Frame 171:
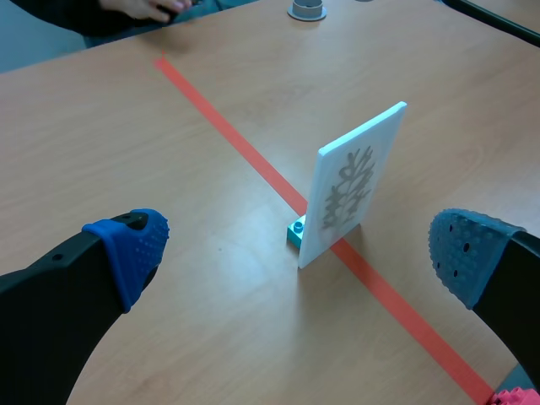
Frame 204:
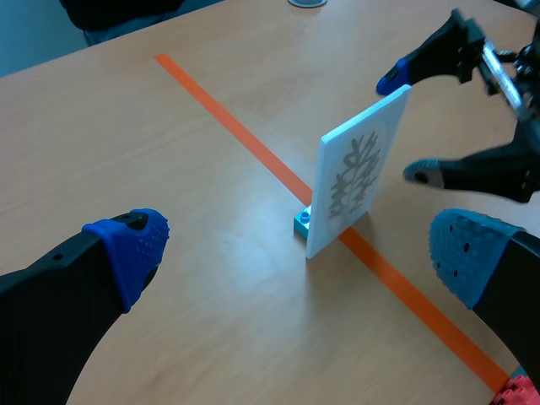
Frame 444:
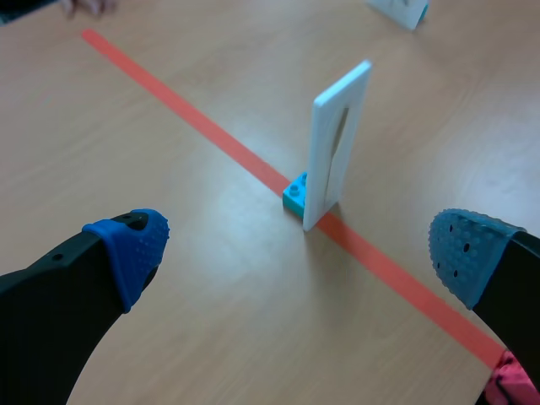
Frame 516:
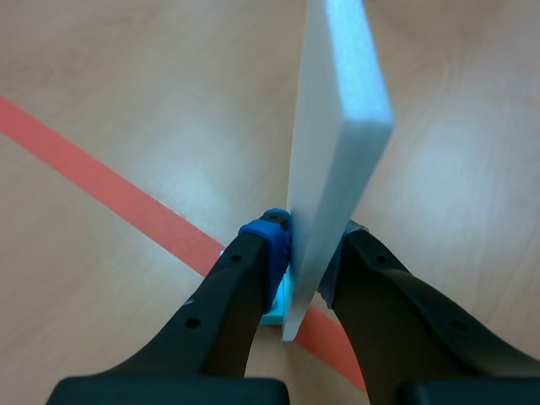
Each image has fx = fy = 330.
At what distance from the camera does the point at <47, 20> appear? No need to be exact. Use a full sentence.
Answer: The scene depth at the point at <47, 20> is 10 inches.
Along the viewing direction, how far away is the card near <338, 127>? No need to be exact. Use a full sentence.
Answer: Relative to the camera, the card near <338, 127> sits at a depth of 2 inches.
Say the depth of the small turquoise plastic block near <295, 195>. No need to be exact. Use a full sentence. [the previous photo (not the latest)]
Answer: Along the camera's viewing axis, the small turquoise plastic block near <295, 195> is 11 inches out.
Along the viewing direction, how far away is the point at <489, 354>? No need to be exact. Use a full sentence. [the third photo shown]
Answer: Measured from the camera, the point at <489, 354> is 10 inches away.
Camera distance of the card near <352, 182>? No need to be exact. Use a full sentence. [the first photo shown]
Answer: The range from the camera to the card near <352, 182> is 10 inches.
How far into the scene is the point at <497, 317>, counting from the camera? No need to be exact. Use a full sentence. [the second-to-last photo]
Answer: The scene depth at the point at <497, 317> is 3 inches.
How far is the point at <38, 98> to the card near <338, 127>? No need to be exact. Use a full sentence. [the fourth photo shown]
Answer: Measured in 3D, the distance from the point at <38, 98> to the card near <338, 127> is 9 inches.
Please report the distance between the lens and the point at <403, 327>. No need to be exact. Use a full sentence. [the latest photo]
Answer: The point at <403, 327> appears at a camera distance of 3 inches.
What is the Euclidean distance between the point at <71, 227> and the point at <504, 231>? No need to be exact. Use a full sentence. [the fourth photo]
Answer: The estimated distance from the point at <504, 231> to the point at <71, 227> is 10 inches.
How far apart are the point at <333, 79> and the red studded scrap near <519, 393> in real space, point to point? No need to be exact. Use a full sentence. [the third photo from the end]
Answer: Measured in 3D, the distance from the point at <333, 79> to the red studded scrap near <519, 393> is 15 inches.
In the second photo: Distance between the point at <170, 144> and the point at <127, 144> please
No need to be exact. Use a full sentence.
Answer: The direct distance between the point at <170, 144> and the point at <127, 144> works out to 2 inches.
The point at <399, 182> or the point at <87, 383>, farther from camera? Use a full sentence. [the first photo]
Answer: In terms of distance to the camera, between the point at <399, 182> and the point at <87, 383> the larger belongs to the point at <399, 182>.
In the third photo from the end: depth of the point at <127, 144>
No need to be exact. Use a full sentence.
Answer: From the lens, the point at <127, 144> is about 16 inches away.
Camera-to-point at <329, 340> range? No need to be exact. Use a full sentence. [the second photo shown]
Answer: The camera's distance to the point at <329, 340> comes out to 11 inches.
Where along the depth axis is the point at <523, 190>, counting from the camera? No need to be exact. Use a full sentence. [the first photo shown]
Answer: The point at <523, 190> sits 15 inches from the camera.
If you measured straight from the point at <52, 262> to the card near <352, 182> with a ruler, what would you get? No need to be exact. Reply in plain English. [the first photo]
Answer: Straight-line distance, the point at <52, 262> to the card near <352, 182>: 9 inches.
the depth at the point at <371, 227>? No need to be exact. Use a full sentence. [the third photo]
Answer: Relative to the camera, the point at <371, 227> sits at a depth of 12 inches.
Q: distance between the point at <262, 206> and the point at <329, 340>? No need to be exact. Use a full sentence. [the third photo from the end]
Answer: The distance of the point at <262, 206> from the point at <329, 340> is about 6 inches.
